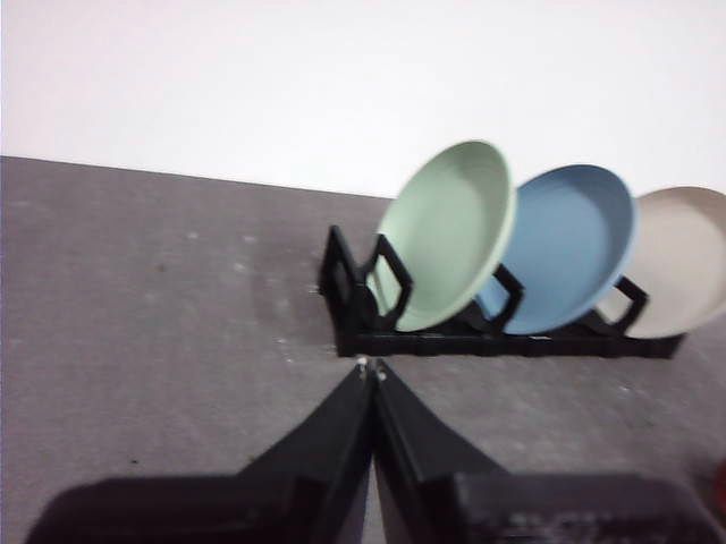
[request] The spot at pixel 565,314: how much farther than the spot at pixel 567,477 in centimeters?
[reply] 42.0
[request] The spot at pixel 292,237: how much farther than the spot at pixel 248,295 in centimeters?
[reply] 13.5
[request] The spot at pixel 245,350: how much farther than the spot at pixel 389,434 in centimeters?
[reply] 35.8
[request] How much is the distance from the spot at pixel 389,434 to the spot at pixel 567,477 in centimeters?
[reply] 4.3
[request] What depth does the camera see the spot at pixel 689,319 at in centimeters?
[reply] 53.8
